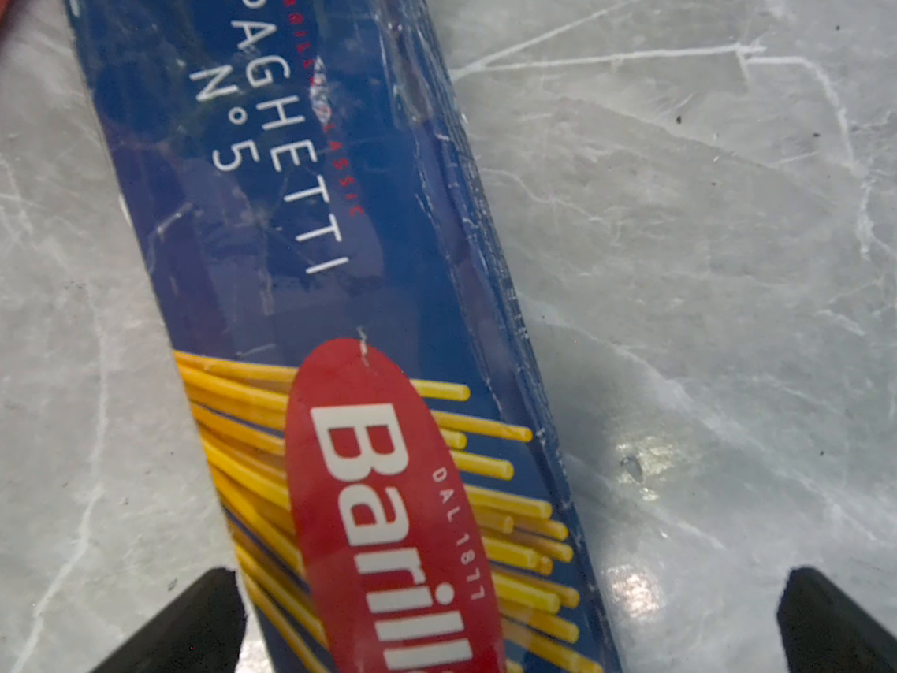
Side offset from my fingertips to the Barilla spaghetti pack seen at <260, 56>? (in centimeters)
=> 5.1 centimetres left
Along the gripper's pointing direction, how far is the fingertip plane from the Barilla spaghetti pack seen at <260, 56>? (in centimeters)
=> Approximately 5.8 centimetres
Up or down in my own frame, to aim at the Barilla spaghetti pack seen at <260, 56>?
=> Up
